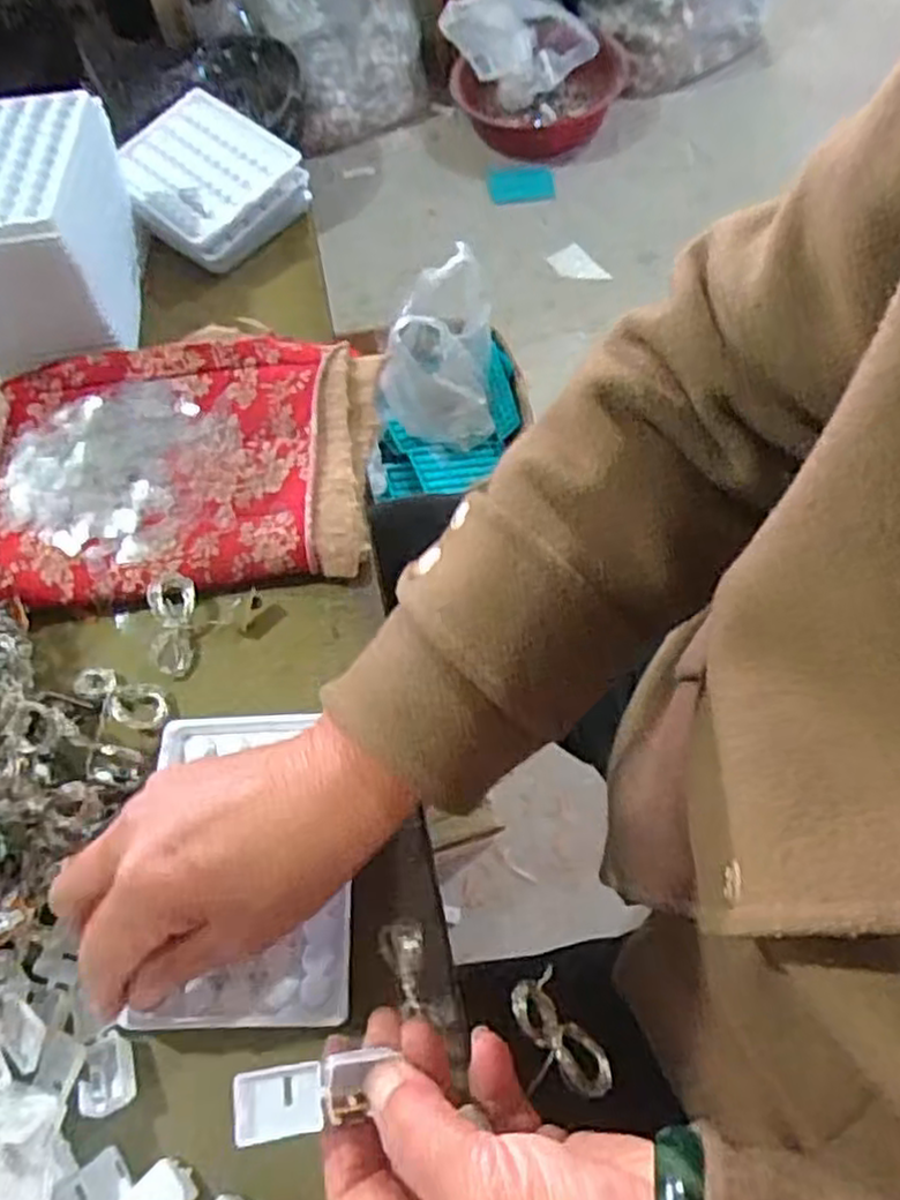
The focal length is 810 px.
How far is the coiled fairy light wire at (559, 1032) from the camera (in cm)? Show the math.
Endpoints: (523, 979), (589, 1100)
Real span ≈ 5.0 cm
Span in pixels = √((589 − 523)² + (1100 − 979)²) = 138 px
Depth = focal length × real span ÷ span in pixels = 810 × 5.0 ÷ 138 = 29.3 cm
